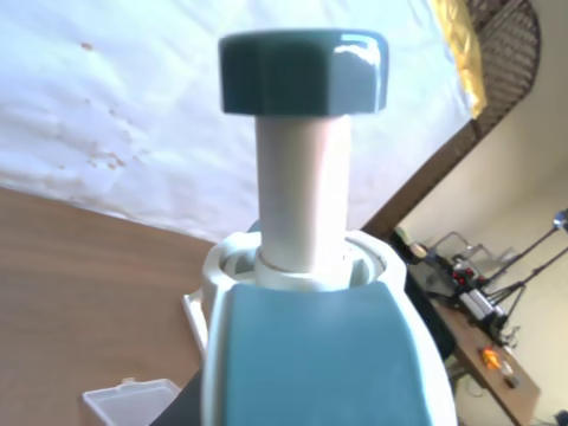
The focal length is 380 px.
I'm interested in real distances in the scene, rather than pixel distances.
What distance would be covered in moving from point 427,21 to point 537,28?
499 millimetres

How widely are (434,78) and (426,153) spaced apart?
276mm

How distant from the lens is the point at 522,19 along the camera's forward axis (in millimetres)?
978

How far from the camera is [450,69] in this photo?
91.7 cm

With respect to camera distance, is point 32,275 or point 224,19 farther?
point 224,19

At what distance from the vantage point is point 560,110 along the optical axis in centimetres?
265.7

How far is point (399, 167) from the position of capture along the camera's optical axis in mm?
1115

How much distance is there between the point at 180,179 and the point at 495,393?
2025 mm

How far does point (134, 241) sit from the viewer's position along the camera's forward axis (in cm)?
69.8

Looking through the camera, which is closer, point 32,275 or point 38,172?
point 32,275

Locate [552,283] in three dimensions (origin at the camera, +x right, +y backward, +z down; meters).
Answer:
(2.276, -3.217, 0.598)

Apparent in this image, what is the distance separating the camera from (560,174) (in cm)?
344.7

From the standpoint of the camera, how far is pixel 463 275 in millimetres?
2726

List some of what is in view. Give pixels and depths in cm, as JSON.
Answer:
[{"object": "grey plunger cap", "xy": [303, 71], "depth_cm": 6.6}]

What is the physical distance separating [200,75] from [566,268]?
3.69 metres

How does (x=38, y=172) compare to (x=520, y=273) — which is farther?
(x=520, y=273)

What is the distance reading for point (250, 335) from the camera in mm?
63

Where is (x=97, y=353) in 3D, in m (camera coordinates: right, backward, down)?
(-0.241, -0.493, 0.181)
